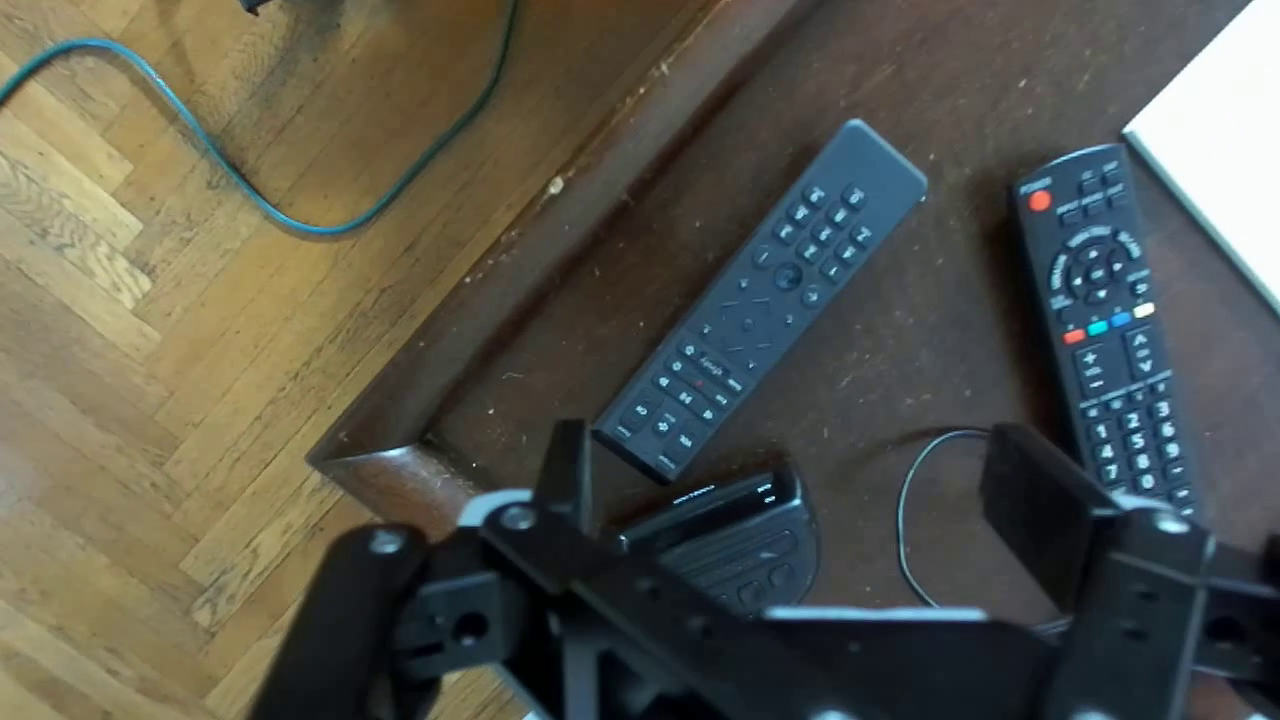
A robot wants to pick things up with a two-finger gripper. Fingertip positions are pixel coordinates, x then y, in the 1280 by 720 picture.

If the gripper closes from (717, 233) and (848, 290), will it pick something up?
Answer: Yes

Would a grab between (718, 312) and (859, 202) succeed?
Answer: No

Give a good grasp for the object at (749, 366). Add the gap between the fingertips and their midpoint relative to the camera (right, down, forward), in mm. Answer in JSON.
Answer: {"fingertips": [[685, 267], [798, 355]], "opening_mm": 67, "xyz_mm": [44, -23, 333]}

